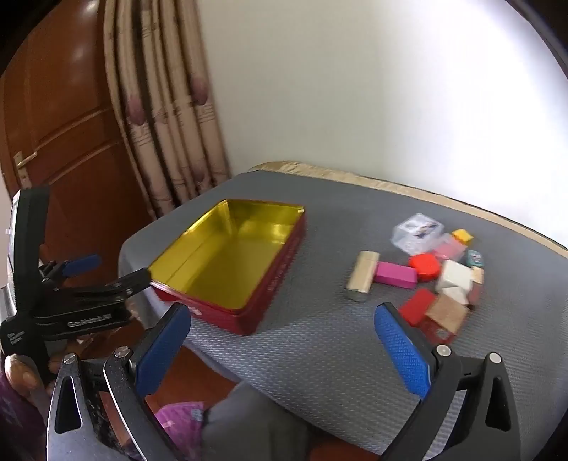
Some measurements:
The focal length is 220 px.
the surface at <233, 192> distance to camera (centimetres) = 62.1
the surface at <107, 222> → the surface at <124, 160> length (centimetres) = 28.8
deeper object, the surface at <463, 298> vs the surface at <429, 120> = surface at <429, 120>
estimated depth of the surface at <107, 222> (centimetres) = 76.6
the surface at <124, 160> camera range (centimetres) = 73.3
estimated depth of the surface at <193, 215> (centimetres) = 54.2
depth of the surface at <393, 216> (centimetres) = 41.4
